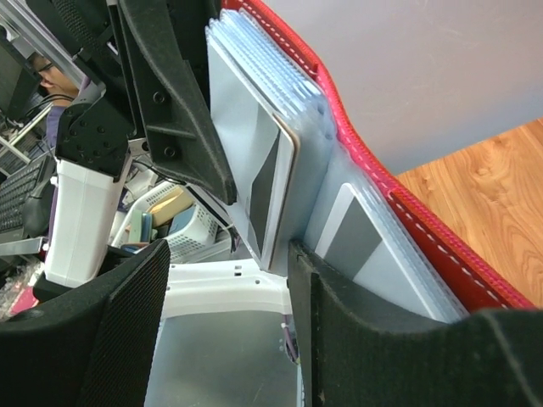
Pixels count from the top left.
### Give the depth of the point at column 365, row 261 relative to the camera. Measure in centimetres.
10 cm.

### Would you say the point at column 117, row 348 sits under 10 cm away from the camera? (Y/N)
Y.

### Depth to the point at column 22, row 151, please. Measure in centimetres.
363 cm.

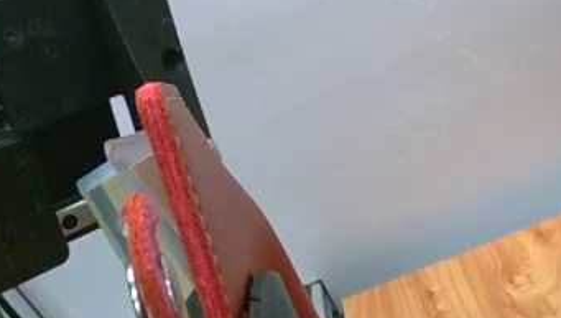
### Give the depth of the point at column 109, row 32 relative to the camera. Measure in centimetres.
23 cm.

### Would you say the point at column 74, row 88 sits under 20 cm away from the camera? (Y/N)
N.

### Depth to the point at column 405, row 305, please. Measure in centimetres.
67 cm.

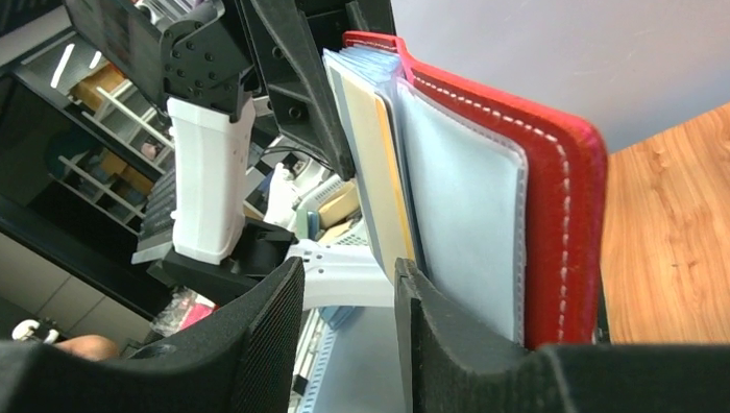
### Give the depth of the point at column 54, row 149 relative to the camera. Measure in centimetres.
393 cm.

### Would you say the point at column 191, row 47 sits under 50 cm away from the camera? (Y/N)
Y.

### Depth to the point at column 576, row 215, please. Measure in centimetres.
7 cm.

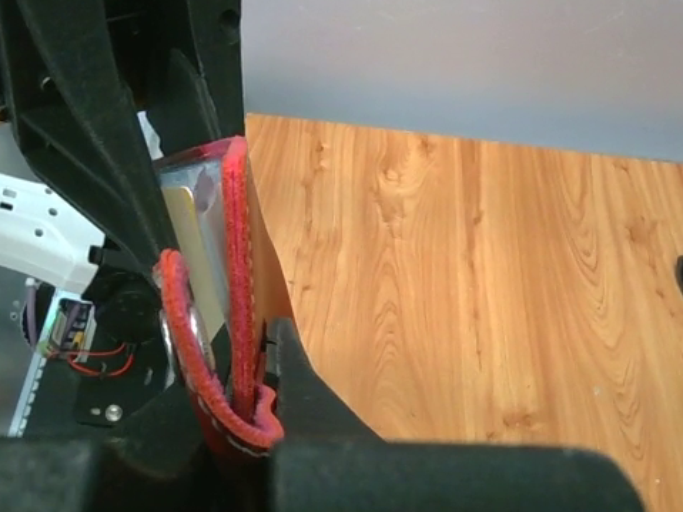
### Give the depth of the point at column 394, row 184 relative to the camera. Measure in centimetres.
66 cm.

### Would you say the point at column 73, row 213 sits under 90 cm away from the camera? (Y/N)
Y.

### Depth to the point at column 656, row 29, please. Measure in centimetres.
62 cm.

